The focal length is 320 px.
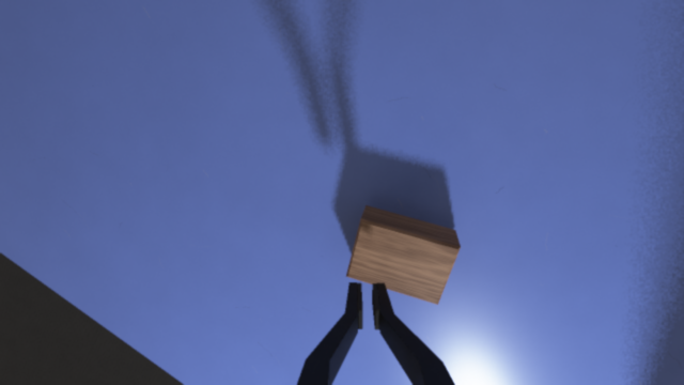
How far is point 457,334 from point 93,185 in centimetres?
29.6

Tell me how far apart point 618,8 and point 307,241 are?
21.1 cm

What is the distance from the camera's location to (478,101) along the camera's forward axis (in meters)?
0.178

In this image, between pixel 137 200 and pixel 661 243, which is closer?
pixel 661 243

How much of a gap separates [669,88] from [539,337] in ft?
0.528

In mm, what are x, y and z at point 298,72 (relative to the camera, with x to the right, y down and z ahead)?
(-26, -72, 193)

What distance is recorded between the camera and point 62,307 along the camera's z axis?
1.515 meters

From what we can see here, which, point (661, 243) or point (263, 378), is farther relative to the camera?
point (263, 378)

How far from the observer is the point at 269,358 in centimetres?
27.1

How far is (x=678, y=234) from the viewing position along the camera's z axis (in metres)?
0.178

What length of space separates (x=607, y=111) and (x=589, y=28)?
43mm

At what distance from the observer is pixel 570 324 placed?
0.208m

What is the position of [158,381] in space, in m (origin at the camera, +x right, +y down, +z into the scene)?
(-0.876, 0.902, 1.542)

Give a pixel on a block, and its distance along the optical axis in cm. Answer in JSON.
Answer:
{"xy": [403, 253], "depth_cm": 18.8}

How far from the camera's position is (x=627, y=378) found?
21.1cm

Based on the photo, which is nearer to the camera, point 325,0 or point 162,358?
point 325,0

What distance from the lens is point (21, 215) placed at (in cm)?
27.8

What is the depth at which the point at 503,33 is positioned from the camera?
166mm
